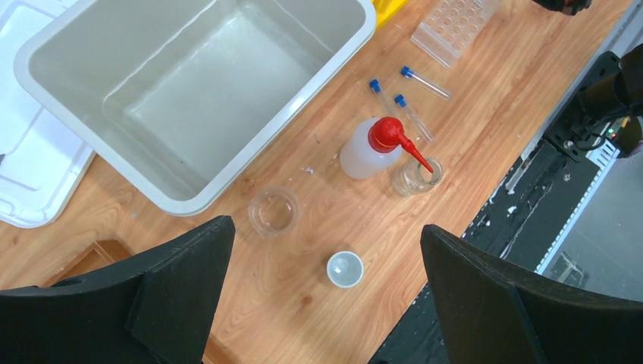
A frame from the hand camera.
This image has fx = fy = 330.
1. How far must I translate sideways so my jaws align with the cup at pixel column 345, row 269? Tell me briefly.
Just about 0.9 inches right.
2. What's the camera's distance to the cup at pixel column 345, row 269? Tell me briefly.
Close to 16.4 inches.
